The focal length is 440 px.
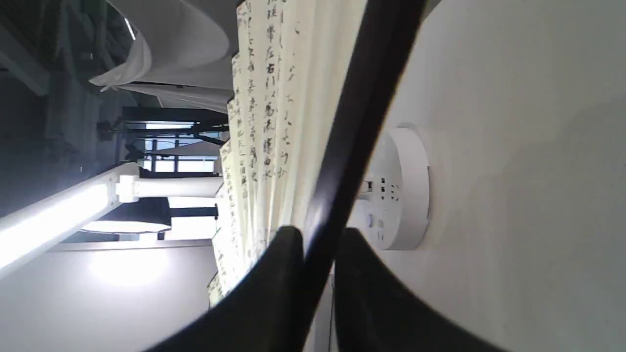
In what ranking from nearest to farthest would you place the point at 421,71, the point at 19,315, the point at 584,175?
the point at 584,175 → the point at 421,71 → the point at 19,315

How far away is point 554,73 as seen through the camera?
273mm

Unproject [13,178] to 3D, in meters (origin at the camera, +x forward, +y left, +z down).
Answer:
(4.503, 3.068, 0.263)

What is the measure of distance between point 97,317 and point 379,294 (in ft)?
13.841

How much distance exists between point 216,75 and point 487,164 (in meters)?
2.269

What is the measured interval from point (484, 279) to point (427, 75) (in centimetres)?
21.4

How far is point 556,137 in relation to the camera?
269mm

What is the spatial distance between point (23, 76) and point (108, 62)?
157.5 cm

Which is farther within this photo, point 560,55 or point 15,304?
point 15,304

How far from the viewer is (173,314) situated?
3.740 m

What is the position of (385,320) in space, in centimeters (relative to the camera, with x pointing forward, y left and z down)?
(7.0, -1.0, 2.6)

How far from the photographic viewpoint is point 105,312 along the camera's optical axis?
368.4 cm

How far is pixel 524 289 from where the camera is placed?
302mm

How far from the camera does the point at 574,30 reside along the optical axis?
259 mm

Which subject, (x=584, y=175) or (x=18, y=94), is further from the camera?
(x=18, y=94)

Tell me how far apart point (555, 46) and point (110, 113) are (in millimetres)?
6827

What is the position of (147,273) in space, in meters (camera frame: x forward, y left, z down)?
(3.911, 1.496, 1.053)

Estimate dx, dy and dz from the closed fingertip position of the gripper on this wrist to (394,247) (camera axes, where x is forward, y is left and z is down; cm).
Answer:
(36.0, -8.2, 7.3)

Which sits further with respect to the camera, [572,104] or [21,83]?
[21,83]

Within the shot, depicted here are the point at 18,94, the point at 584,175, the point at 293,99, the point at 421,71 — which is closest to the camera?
the point at 293,99

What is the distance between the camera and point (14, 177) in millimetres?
4519

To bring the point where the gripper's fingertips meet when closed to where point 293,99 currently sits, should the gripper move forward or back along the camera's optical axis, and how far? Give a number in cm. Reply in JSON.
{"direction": "forward", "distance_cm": 5.1}

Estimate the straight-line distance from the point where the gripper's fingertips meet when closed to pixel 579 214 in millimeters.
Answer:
194

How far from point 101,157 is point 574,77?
6446 millimetres

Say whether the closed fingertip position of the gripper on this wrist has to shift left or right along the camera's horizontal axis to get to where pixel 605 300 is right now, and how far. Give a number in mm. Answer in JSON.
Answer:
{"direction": "right", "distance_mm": 148}

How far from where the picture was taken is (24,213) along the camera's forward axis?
354mm

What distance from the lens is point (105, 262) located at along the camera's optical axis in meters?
3.925
